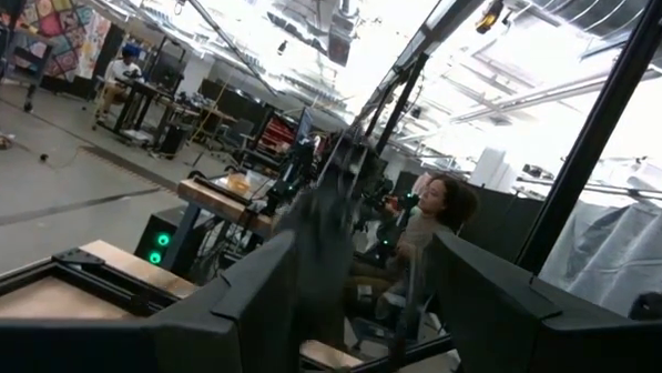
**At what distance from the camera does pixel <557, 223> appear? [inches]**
Estimated at 23.1in.

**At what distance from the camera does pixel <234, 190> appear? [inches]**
Estimated at 73.3in.

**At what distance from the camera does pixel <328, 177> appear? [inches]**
Estimated at 16.4in.

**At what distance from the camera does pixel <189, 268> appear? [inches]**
Estimated at 84.6in.

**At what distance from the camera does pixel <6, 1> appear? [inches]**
Estimated at 129.8in.

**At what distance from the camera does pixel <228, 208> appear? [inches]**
Estimated at 63.7in.

